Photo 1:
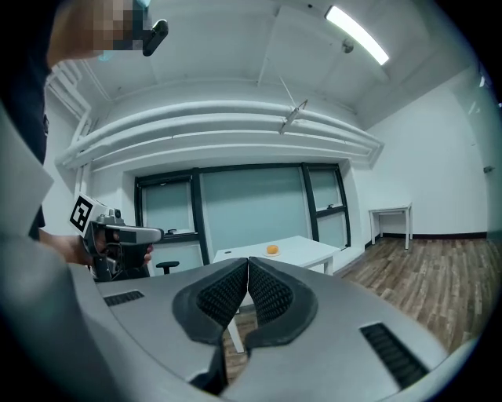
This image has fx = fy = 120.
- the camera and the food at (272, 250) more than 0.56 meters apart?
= yes
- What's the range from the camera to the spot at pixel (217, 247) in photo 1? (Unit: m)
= 1.55
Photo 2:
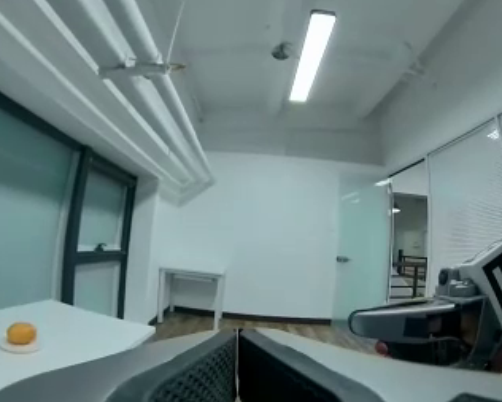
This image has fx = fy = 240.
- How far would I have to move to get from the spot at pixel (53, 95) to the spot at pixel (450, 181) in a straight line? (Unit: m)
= 3.61
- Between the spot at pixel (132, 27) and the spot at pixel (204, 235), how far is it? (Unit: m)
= 2.91
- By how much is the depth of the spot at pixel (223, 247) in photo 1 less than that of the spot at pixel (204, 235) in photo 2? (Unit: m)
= 1.90
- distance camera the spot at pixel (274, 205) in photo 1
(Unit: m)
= 1.79
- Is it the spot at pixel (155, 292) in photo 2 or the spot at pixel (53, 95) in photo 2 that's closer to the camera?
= spot at pixel (53, 95) in photo 2
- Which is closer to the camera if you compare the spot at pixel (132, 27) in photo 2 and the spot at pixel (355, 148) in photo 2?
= spot at pixel (132, 27) in photo 2
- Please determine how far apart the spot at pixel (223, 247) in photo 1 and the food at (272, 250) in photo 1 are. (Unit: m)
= 0.91
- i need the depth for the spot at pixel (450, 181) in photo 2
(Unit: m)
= 2.32
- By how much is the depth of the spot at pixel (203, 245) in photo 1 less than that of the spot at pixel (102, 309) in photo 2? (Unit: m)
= 0.64
